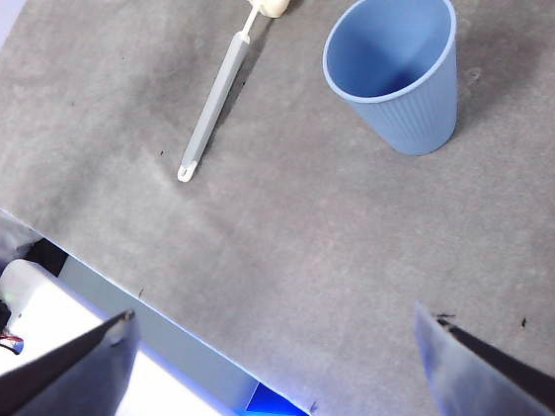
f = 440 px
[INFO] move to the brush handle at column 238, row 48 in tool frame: Left: 4.2 cm, then up: 8.5 cm, then forward: 38.4 cm
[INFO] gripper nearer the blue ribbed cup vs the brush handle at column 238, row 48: The blue ribbed cup
